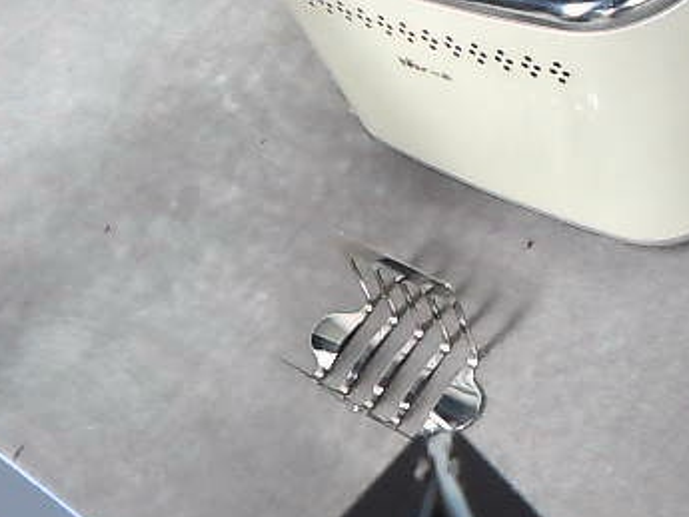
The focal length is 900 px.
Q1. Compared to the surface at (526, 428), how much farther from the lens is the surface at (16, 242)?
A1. About 22.5 centimetres

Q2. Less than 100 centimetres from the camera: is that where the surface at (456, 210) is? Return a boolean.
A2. True

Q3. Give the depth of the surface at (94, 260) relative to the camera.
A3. About 62.2 centimetres

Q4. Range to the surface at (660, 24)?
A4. About 31.8 centimetres

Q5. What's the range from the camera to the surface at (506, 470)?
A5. About 43.1 centimetres

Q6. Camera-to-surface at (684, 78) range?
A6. About 34.2 centimetres

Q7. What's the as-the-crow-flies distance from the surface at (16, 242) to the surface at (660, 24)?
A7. About 49.1 centimetres

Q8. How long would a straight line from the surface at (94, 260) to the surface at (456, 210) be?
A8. About 25.3 centimetres

